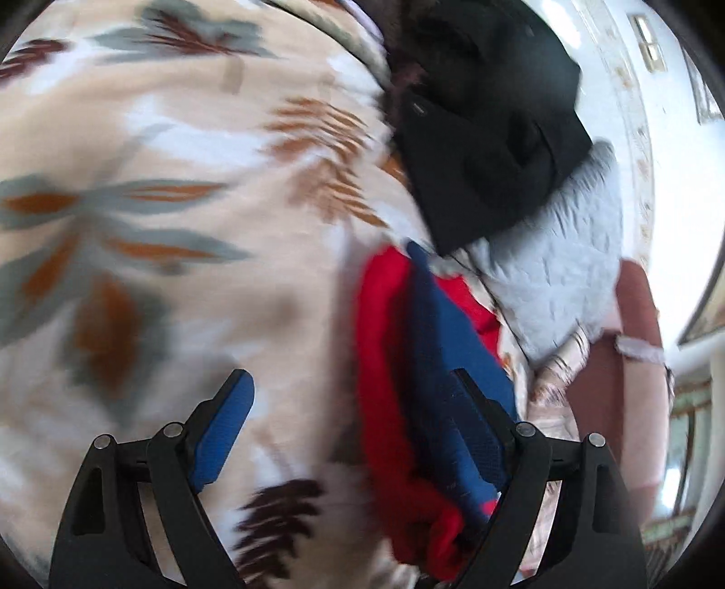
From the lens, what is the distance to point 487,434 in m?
0.070

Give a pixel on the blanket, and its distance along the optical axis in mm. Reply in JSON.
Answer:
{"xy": [159, 204], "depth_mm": 108}

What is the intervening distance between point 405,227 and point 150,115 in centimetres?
24.7

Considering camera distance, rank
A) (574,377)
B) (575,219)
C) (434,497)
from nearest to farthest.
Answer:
1. (434,497)
2. (575,219)
3. (574,377)

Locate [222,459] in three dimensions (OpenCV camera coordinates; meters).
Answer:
(-0.043, 0.054, 0.075)

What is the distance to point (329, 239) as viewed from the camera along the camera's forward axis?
194 millimetres

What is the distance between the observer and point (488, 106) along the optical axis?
236 mm

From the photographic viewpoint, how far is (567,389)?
66.0 cm

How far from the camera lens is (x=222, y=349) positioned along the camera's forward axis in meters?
0.117

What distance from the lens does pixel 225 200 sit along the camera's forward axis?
0.440 feet

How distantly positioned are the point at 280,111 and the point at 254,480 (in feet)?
0.802

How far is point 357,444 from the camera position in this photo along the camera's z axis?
0.569 feet

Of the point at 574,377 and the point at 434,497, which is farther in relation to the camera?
the point at 574,377

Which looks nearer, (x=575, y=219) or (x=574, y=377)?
(x=575, y=219)

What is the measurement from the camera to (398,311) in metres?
0.182

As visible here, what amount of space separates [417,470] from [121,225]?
7.68 inches

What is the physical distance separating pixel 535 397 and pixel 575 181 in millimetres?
510

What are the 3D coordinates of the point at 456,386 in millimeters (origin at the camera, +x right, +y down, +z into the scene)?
(40, 34, 97)
